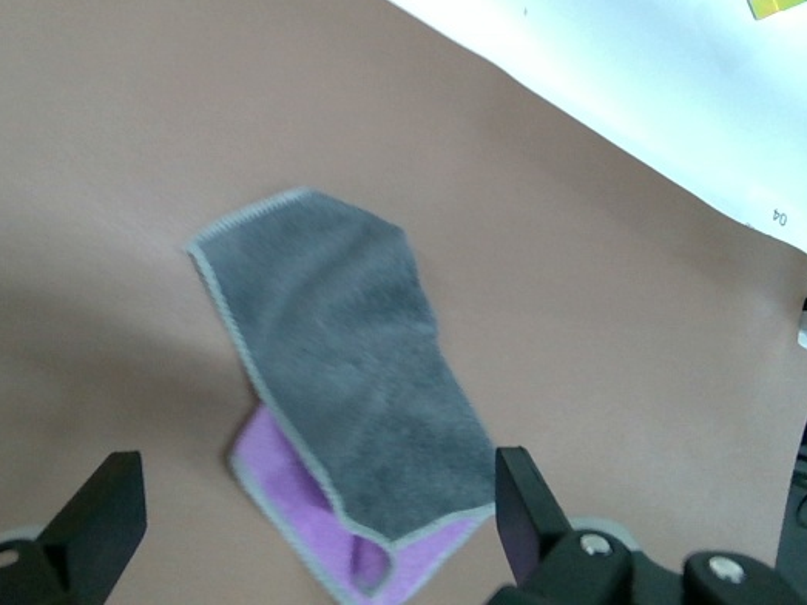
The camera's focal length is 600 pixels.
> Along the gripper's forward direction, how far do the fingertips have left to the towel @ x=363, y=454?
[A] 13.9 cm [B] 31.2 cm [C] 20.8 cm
A
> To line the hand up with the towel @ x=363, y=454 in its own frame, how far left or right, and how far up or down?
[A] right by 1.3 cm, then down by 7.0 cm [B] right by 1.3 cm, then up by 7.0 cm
A
